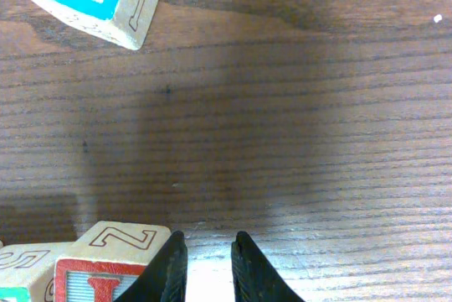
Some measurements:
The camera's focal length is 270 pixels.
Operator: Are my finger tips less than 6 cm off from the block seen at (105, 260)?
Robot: Yes
